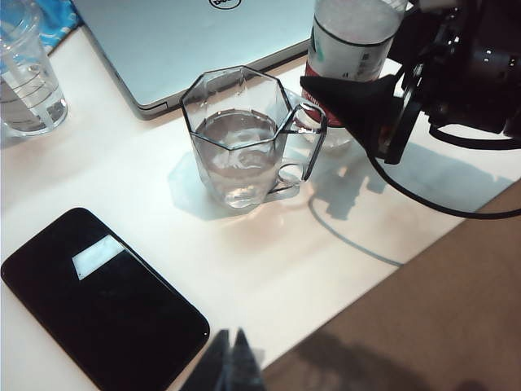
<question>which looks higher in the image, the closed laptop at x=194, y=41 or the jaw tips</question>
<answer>The closed laptop at x=194, y=41.</answer>
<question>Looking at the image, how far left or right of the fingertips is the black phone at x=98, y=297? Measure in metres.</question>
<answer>Left 0.121 metres.</answer>
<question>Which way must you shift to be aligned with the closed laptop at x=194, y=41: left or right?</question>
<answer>Left.</answer>
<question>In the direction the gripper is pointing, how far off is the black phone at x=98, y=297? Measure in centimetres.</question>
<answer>Approximately 14.5 centimetres.</answer>
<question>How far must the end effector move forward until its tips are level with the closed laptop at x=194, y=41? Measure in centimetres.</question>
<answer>Approximately 38.7 centimetres.</answer>
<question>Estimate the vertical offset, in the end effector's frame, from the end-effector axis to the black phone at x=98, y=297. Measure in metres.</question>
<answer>Down 0.126 metres.</answer>
